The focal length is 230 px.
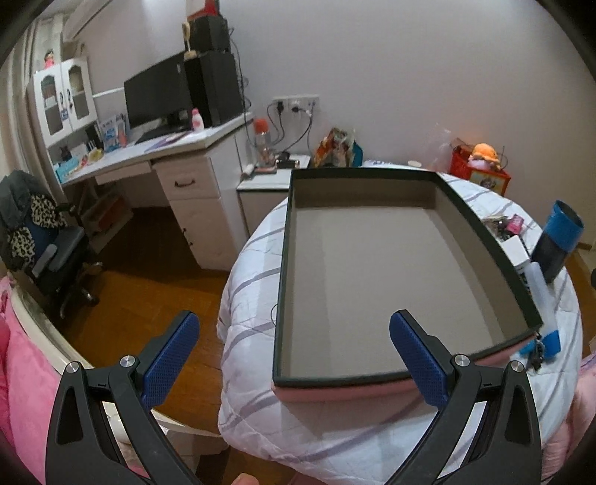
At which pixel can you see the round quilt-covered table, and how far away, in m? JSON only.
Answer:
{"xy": [253, 283], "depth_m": 0.235}

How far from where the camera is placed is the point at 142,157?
2.579 ft

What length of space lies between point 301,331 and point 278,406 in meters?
0.07

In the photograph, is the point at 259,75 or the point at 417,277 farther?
the point at 259,75

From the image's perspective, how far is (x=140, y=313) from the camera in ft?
3.33

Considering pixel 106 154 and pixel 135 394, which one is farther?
pixel 106 154

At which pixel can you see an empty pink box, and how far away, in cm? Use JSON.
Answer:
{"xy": [376, 269], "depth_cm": 23.3}

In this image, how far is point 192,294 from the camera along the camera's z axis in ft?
3.59

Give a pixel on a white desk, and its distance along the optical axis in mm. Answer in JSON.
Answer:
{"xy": [174, 157], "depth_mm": 787}

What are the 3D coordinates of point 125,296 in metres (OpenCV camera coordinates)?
(-1.009, 0.306, 1.102)

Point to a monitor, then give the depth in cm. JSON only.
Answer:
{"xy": [156, 97], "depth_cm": 91.8}

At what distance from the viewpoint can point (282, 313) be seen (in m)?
0.15

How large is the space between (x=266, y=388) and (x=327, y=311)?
0.09m

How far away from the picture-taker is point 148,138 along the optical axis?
3.334ft

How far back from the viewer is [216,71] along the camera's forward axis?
29.67 inches

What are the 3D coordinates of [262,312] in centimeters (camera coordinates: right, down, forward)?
(-2.7, 6.3, 20.7)

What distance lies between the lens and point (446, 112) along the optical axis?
0.84 metres

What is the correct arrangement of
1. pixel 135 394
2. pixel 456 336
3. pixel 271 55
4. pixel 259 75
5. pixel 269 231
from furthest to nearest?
pixel 259 75
pixel 271 55
pixel 269 231
pixel 456 336
pixel 135 394

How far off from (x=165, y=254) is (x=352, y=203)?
54.23 inches

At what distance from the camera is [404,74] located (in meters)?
0.78

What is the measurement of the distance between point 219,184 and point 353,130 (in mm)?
726

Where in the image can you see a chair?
(40,238)
